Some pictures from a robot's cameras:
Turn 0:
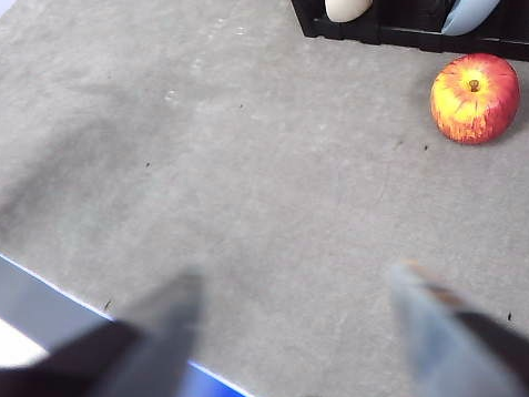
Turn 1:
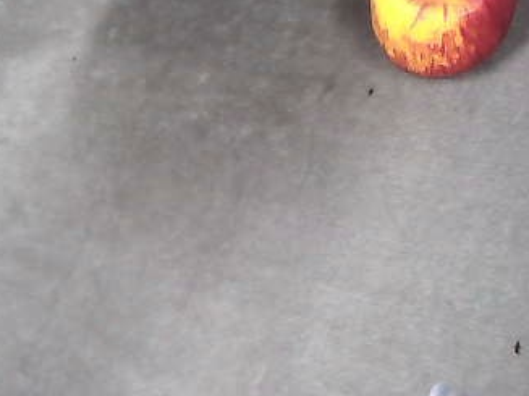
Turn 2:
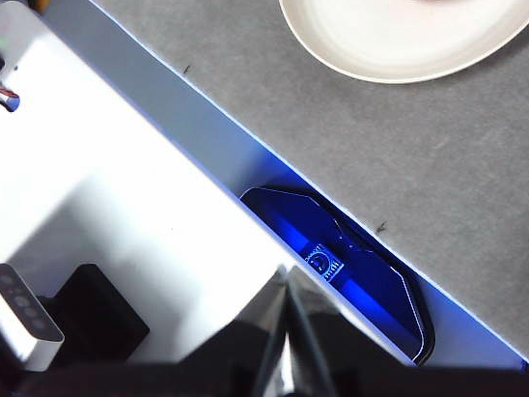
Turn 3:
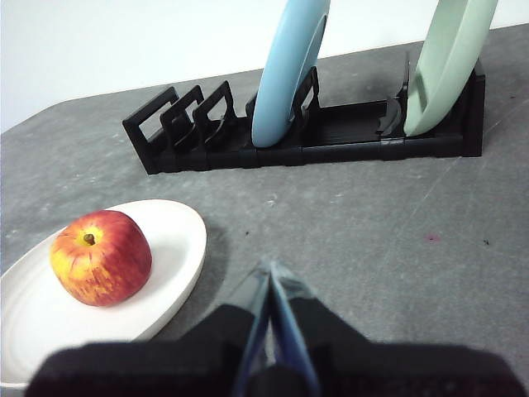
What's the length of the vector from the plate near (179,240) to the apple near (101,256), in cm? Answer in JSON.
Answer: {"answer_cm": 9.1}
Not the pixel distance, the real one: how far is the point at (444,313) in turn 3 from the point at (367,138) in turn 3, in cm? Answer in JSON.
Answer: {"answer_cm": 24.0}
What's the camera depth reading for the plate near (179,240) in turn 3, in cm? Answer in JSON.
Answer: {"answer_cm": 36.1}
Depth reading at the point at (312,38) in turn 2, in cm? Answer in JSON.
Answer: {"answer_cm": 33.4}
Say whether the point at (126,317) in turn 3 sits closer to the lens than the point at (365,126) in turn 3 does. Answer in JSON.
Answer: {"answer": true}
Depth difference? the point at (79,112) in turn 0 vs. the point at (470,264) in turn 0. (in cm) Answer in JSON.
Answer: {"answer_cm": 27.3}
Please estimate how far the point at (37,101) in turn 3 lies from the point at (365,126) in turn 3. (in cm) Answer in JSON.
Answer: {"answer_cm": 95.1}
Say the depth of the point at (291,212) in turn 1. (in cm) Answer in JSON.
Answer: {"answer_cm": 41.1}
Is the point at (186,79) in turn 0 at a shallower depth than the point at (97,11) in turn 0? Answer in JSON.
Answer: {"answer": true}
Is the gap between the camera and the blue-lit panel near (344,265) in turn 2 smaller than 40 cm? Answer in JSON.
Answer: {"answer": false}
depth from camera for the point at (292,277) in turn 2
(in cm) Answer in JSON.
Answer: {"answer_cm": 12.2}
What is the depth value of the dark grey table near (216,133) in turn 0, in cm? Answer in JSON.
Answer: {"answer_cm": 55.1}
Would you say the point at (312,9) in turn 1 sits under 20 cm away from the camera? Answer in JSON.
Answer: {"answer": false}
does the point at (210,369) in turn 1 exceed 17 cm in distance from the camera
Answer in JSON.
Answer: {"answer": true}
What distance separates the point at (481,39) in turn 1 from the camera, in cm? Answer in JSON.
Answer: {"answer_cm": 38.1}
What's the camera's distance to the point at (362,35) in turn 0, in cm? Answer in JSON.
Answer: {"answer_cm": 53.5}
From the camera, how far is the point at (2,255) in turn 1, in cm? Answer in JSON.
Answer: {"answer_cm": 45.9}
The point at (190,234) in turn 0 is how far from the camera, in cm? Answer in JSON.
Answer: {"answer_cm": 49.4}
